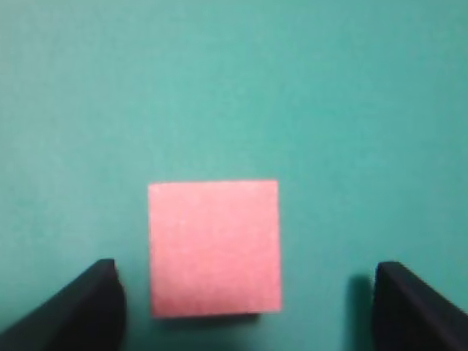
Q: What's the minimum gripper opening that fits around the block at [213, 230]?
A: Just about 30 millimetres.
